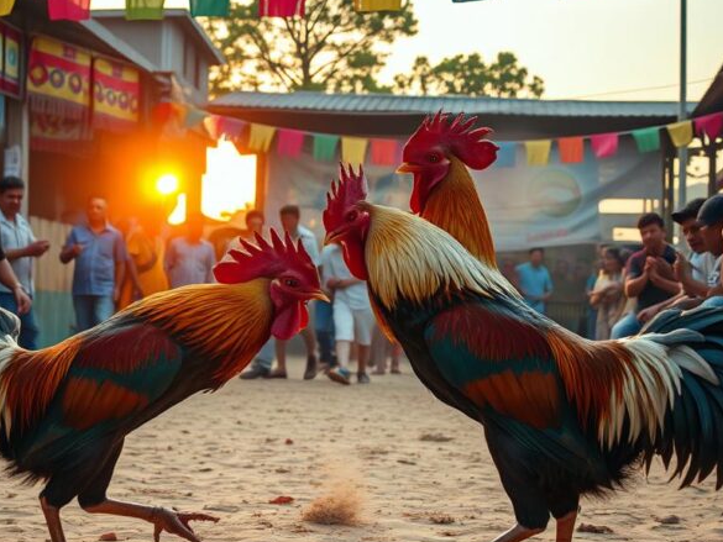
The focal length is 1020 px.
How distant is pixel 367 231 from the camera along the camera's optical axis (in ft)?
11.9

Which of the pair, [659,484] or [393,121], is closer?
[659,484]

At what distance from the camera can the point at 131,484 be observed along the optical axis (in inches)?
216

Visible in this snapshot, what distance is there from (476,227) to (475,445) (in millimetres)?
3882

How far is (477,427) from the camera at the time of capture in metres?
8.63

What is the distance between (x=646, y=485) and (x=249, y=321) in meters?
3.14

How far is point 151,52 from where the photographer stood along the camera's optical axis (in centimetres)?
2200

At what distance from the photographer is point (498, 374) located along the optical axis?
3.23 metres

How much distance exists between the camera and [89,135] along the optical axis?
15437 mm

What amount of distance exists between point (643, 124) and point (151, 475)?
1792cm

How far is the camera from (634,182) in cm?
2025

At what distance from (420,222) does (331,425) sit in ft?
16.5

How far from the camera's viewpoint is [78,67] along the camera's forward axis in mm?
14920

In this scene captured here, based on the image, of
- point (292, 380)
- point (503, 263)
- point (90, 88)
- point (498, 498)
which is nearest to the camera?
point (498, 498)

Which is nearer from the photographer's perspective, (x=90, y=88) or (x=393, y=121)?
(x=90, y=88)

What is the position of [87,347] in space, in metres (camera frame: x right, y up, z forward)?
(-0.95, -0.27, 3.51)

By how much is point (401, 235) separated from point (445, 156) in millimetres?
708

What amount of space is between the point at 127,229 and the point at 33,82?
2.39 meters

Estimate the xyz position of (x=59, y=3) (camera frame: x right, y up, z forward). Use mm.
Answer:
(-3252, 2891, 10986)

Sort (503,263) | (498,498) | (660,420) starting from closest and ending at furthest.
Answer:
(660,420), (498,498), (503,263)

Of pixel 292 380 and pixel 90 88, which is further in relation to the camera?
pixel 90 88

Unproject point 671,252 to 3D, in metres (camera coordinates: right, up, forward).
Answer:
(2.62, 0.15, 8.80)

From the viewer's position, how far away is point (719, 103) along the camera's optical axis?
64.3 feet
